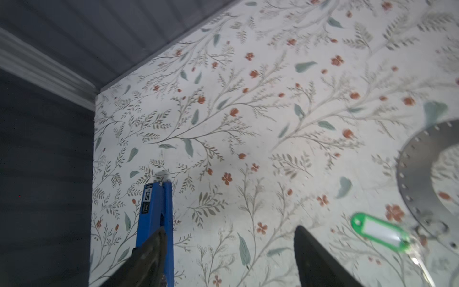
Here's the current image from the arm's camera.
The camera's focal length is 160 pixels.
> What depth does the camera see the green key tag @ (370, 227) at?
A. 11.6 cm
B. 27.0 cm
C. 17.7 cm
C. 17.7 cm
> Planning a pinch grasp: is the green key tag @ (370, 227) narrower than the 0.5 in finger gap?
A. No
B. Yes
A. No
